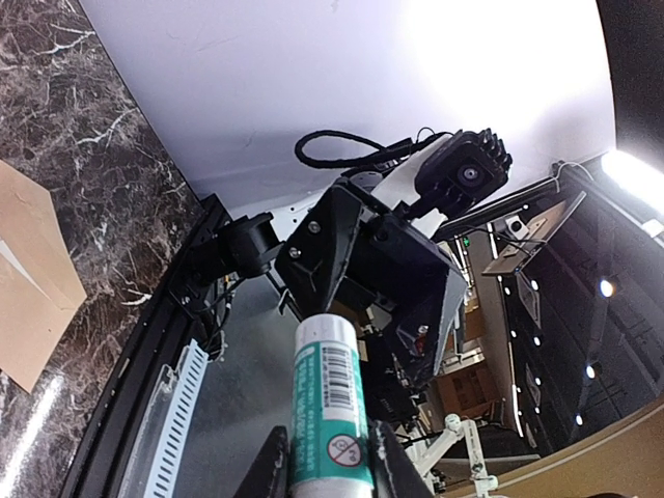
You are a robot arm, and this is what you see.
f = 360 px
Which sits in front relative to the camera, the spot at (137, 293) or the spot at (278, 416)?
the spot at (137, 293)

Looking at this photo, what's the depth of the spot at (385, 355)?
137.0 inches

Camera distance of the spot at (265, 92)?
24.3 inches

If you stretched a string from the spot at (384, 105) straight to the spot at (265, 92), how long would it be?
8.9 inches

How far from the spot at (137, 293) is the spot at (278, 416)?
13.8 inches

Would you say the spot at (530, 380) lies more than 400 inches from where the camera is? Reply YES or NO.
NO

From the camera, how far is the spot at (384, 105)?
24.8 inches

How far is the spot at (583, 387) from where the picture was taken?
138.5 inches

